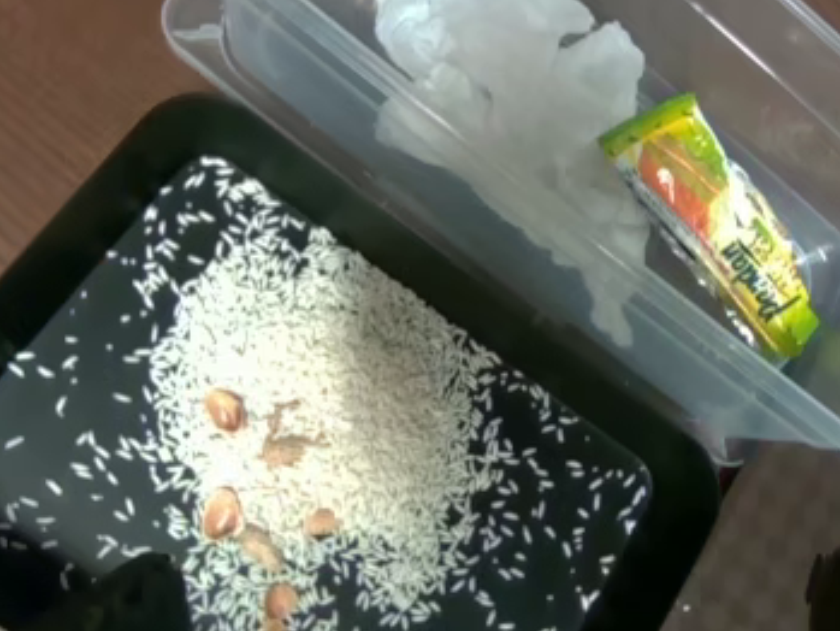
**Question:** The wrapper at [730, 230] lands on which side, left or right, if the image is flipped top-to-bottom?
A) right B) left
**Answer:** A)

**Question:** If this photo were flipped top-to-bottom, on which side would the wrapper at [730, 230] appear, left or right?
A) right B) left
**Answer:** A)

